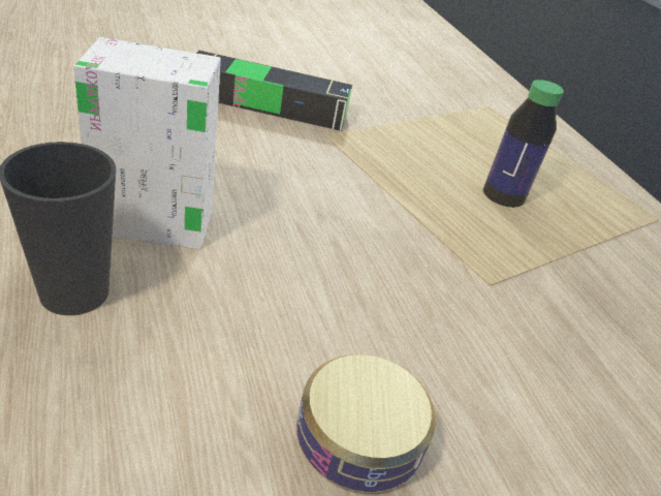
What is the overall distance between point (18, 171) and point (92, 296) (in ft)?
0.32

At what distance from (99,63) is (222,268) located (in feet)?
0.59

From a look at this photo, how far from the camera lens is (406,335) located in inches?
19.14

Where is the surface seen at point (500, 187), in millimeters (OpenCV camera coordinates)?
(177, -63, 646)

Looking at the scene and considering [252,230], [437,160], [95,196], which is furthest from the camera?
[437,160]

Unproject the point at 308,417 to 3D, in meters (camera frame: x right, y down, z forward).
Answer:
(-0.013, 0.102, 0.373)

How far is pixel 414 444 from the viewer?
36.7 cm

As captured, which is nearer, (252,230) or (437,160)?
(252,230)

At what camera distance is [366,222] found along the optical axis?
594mm

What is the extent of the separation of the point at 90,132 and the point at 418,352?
11.62 inches

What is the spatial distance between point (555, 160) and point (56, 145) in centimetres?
57.1

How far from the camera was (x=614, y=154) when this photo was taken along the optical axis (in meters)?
2.46

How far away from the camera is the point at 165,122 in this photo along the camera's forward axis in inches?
17.74

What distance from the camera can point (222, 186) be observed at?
0.60 meters

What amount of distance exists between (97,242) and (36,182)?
2.44 inches

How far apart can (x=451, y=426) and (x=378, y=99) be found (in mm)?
499

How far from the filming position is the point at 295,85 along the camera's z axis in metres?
0.71

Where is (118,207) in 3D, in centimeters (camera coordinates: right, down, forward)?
(-17.0, -3.3, 49.9)

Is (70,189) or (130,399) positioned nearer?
(130,399)

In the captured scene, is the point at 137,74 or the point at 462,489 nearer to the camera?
the point at 462,489

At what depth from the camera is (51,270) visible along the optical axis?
16.22 inches

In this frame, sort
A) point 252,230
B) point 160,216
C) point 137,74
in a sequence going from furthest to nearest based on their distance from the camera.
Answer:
point 252,230, point 160,216, point 137,74

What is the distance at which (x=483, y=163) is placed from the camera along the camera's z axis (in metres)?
0.72
